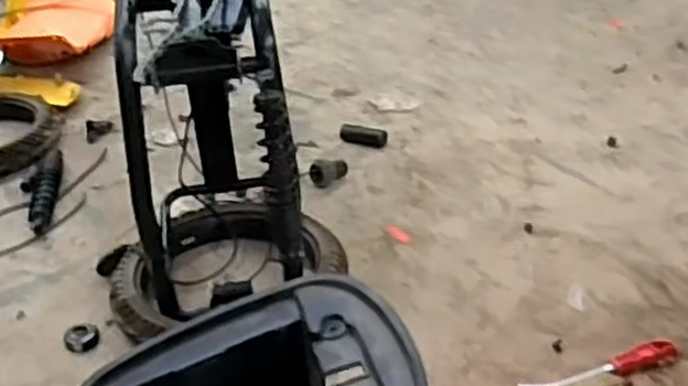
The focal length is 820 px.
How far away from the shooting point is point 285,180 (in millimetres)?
1146

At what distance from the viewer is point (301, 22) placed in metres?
2.35

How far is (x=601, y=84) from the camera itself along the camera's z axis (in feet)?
6.28

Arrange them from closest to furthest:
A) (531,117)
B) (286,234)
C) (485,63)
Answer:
(286,234), (531,117), (485,63)

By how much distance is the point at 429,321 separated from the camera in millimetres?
1247

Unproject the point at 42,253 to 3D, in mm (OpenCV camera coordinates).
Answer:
(-539, 107, 1457)

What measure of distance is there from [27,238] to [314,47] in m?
0.97

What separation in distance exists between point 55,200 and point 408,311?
75.3cm

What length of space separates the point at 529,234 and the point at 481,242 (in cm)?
8.5

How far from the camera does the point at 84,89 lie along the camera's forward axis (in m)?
2.00

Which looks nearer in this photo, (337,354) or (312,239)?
(337,354)

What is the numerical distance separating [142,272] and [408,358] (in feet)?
2.33

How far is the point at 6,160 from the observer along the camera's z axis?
1696 mm

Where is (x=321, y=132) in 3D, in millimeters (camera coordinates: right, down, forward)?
(-49, -129, 1765)

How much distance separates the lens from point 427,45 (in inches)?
84.45

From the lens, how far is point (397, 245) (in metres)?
1.42

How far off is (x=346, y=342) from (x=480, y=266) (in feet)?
2.21

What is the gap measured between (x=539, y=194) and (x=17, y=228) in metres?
0.97

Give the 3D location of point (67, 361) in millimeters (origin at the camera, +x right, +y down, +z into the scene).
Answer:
(-415, 252, 1224)

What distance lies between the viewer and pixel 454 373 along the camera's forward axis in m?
1.17

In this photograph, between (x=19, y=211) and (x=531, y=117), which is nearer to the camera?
(x=19, y=211)

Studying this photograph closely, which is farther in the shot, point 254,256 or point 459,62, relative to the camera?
point 459,62

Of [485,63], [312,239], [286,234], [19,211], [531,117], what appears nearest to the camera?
[286,234]
